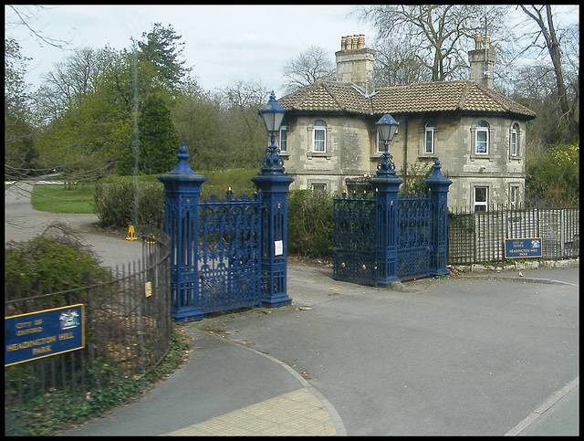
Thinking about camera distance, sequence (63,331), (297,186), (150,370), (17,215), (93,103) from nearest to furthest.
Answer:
(63,331), (150,370), (17,215), (93,103), (297,186)

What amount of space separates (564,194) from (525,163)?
4931mm

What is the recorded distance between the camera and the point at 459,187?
2984 centimetres

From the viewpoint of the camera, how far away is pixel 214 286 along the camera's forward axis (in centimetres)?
1080

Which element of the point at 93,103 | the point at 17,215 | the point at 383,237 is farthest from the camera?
the point at 93,103

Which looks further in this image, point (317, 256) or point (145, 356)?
point (317, 256)

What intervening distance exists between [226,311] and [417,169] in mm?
19173

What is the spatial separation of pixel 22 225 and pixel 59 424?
5171mm

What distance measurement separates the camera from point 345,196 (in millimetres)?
16141

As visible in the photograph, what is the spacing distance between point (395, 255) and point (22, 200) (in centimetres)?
859

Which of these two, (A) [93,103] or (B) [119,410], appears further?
(A) [93,103]

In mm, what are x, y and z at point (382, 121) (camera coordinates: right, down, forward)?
(2067, -2243, 14609)

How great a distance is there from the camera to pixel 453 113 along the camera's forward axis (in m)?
29.2

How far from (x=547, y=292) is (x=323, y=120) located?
1761 centimetres

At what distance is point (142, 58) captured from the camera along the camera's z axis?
4581 cm

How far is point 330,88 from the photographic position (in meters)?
31.0

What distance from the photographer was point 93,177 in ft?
27.5

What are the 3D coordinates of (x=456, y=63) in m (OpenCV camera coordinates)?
(10.92, -10.41, 42.56)

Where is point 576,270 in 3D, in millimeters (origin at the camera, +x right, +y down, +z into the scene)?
(8414, 1486, 19000)

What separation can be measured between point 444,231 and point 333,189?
14428mm

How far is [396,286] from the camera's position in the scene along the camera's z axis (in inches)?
575

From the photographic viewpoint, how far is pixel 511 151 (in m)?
30.7

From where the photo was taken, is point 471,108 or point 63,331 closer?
point 63,331
